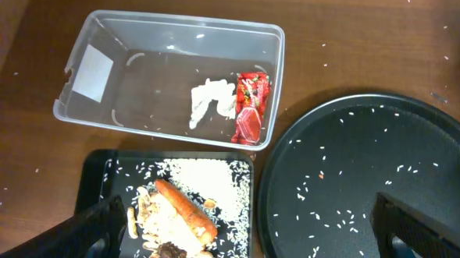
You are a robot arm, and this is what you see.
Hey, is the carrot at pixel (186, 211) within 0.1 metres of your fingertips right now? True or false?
False.
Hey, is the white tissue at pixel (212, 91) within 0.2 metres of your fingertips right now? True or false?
False.
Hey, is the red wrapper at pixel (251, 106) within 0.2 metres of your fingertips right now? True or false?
False.
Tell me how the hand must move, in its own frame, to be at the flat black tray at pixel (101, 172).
Left by 0.251 metres, down by 0.197 metres, forward by 0.269 metres.
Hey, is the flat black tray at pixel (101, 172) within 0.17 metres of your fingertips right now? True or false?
False.
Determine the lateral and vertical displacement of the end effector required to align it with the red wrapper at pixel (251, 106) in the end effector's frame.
Right by 0.002 metres, down by 0.096 metres.
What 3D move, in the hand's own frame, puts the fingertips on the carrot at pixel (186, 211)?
Left by 0.097 metres, down by 0.221 metres, forward by 0.208 metres.
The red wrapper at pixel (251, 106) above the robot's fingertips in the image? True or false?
True.
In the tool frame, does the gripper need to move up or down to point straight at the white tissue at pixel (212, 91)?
Down.
